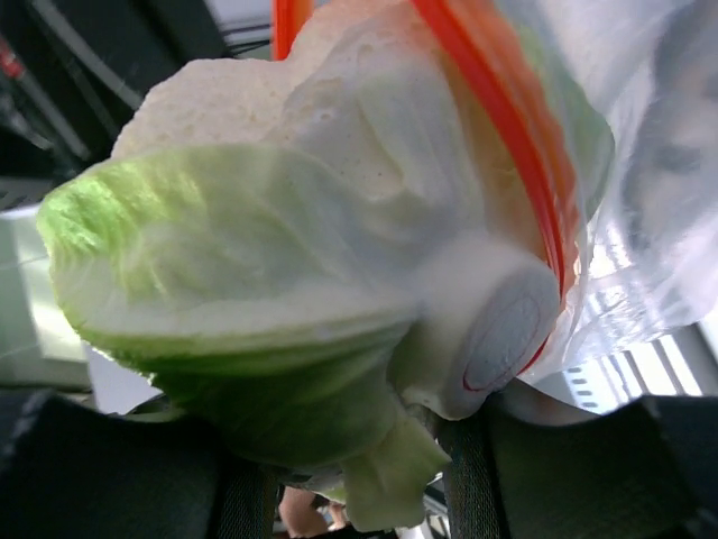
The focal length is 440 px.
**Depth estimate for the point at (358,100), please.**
7.7 centimeters

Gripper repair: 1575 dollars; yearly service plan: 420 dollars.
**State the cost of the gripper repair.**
1575 dollars

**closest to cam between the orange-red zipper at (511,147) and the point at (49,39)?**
The orange-red zipper at (511,147)

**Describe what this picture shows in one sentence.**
A cauliflower with pale green leaves and a cut stem is seen close up between two dark gripper fingers, partly inside a clear bag with an orange-red zip.

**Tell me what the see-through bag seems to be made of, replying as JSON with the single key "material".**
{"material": "plastic"}

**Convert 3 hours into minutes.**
180 minutes

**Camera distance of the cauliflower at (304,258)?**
6.9 centimeters

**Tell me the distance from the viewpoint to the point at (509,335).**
8.4 centimeters

